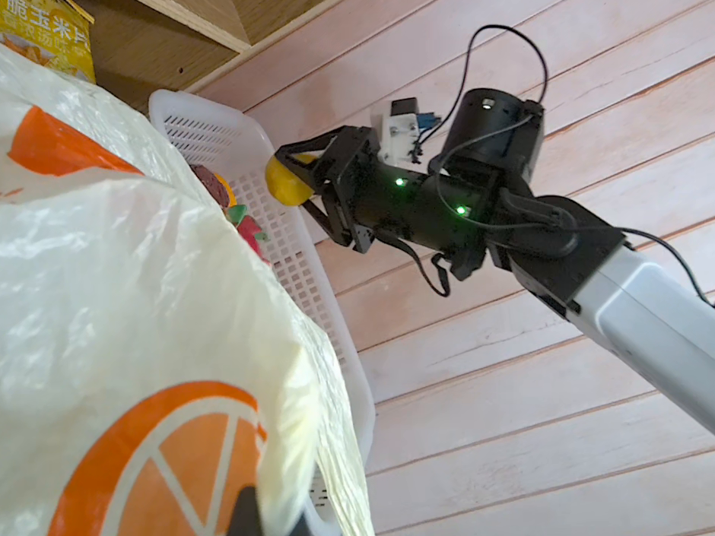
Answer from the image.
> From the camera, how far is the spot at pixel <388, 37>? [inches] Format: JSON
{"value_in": 24.0}
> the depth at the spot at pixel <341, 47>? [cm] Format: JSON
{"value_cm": 61.8}
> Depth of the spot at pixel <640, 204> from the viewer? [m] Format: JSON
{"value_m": 0.607}
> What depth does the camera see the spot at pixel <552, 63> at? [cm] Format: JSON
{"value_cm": 59.4}
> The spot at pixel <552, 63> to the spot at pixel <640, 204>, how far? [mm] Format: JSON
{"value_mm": 169}
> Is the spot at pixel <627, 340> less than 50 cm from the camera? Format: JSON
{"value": true}
